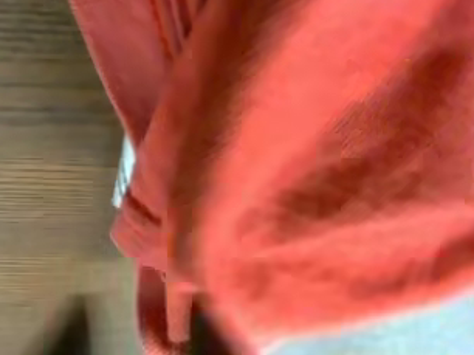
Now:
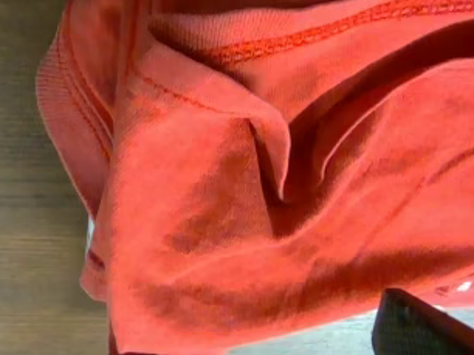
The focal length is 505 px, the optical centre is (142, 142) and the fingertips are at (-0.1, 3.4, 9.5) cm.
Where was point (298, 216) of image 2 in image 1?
out of view
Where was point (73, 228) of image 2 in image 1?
[98, 155]
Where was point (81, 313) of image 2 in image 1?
[98, 261]
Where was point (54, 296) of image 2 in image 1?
[64, 242]
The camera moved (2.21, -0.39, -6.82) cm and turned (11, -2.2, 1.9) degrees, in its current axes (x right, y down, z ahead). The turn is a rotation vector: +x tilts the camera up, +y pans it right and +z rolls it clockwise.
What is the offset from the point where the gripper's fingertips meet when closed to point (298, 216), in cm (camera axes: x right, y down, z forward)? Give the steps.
Same point in image 1: out of view, so can't triangulate
Estimated depth ≈ 15.5 cm
Right of the camera = (x - centre x) · depth / focal length = (298 - 142) · 15.5 / 505 = 4.8 cm
Down from the camera = (y - centre y) · depth / focal length = (216 - 142) · 15.5 / 505 = 2.3 cm
From the fingertips = (right, down, depth) - fingertips = (4.8, 2.3, 15.5) - (-0.1, 3.4, 9.5) = (4.9, -1.1, 6.0) cm
Between the fingers? no
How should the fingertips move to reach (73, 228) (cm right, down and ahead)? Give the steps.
Same point in image 1: (98, 155)
Lens distortion: small
Corrected for the turn = (98, 155) rotated by (-11, 2.2, -1.9) degrees = (119, 255)
Shift in x = 119 - 73 = 46 px
Pixels from centre = 119 - 142 = -23 px
Depth = (focal length · move right - pixels from centre · move ahead) / shift = (505 · 2.21 - (-23) · (-6.82)) / 46 = (1116.05 - 156.86) / 46 = 959.19 / 46 = 20.9 cm
Right of the camera = (x - centre x) · depth / focal length = (73 - 142) · 20.9 / 505 = -2.9 cm
Down from the camera = (y - centre y) · depth / focal length = (228 - 142) · 20.9 / 505 = 3.6 cm
From the fingertips = (right, down, depth) - fingertips = (-2.9, 3.6, 20.9) - (-0.1, 3.4, 9.5) = (-2.8, 0.2, 11.4) cm
Between the fingers? no
